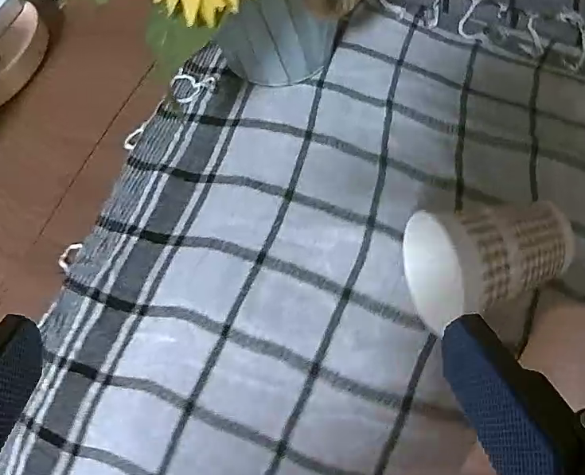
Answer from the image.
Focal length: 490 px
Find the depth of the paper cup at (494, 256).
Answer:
25.1 cm from the camera.
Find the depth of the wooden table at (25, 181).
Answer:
37.9 cm from the camera.
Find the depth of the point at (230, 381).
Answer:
29.4 cm from the camera.
